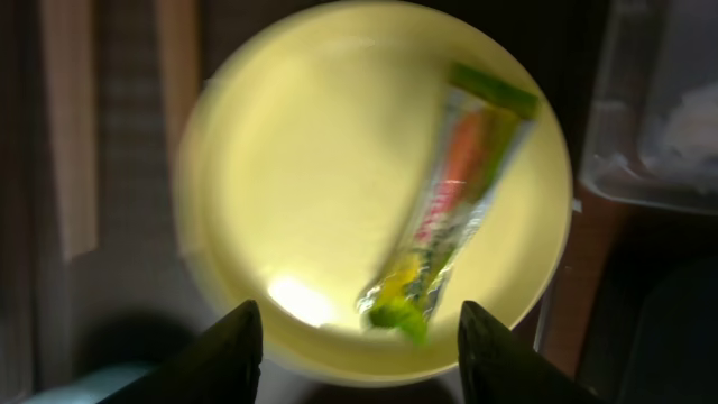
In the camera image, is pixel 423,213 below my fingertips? No
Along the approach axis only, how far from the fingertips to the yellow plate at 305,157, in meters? 0.103m
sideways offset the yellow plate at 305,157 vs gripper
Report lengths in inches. Left by 1.0in
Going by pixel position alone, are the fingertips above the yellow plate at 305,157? No
